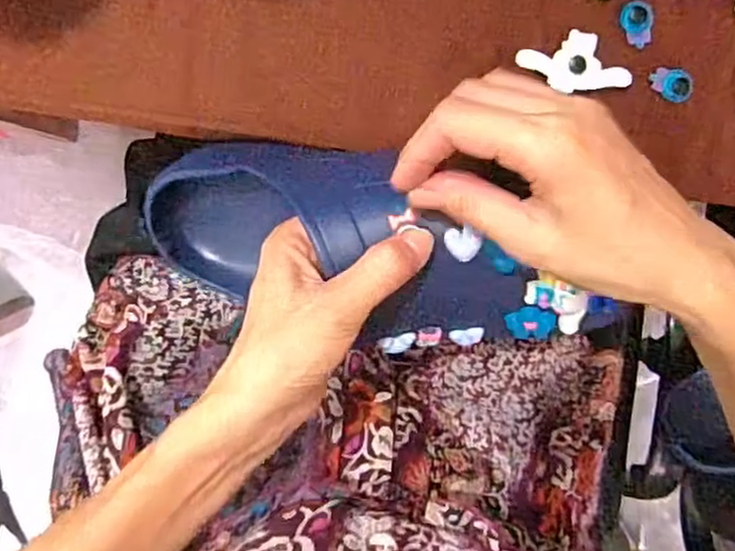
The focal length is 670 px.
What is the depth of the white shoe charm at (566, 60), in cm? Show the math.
Opposite edges: (514, 57), (632, 82)
Physical span: about 6.9 cm
Span in pixels = sqrt((632 - 514)^2 + (82 - 57)^2) = 121 px
Depth = focal length * physical span / span in pixels = 670 * 6.9 / 121 = 38.2 cm
